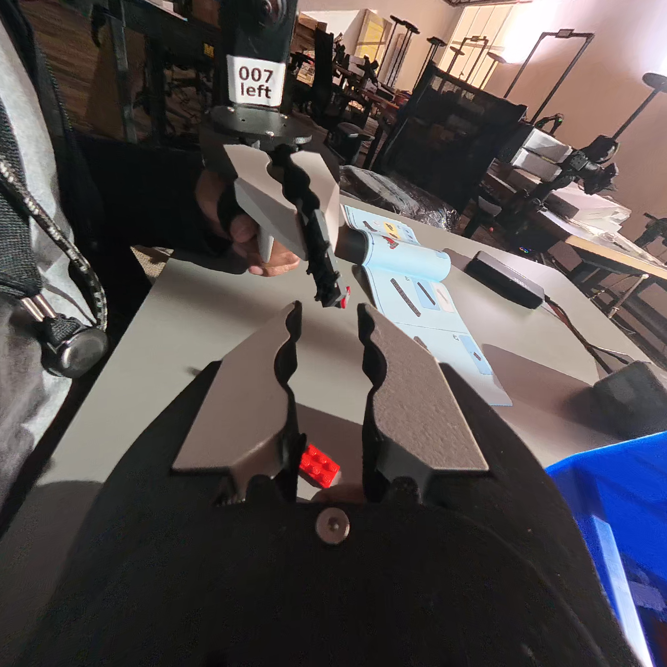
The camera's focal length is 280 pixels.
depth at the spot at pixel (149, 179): 0.26m
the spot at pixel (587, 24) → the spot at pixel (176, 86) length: 5.33m
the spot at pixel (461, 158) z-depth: 1.20m
